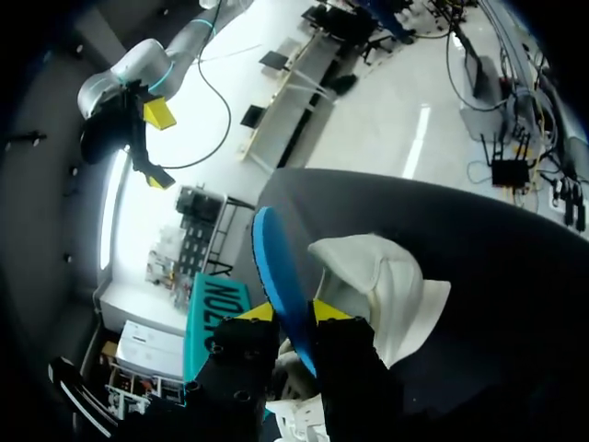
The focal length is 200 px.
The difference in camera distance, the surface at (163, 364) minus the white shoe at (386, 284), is 1.65m.
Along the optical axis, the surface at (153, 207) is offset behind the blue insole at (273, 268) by 2.29m.
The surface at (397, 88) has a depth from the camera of 1.25m.
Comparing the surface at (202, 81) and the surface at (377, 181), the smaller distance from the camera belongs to the surface at (377, 181).
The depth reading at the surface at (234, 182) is 2.72m.
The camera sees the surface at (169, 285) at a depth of 2.78m.
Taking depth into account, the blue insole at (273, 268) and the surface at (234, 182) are 2.85m apart.
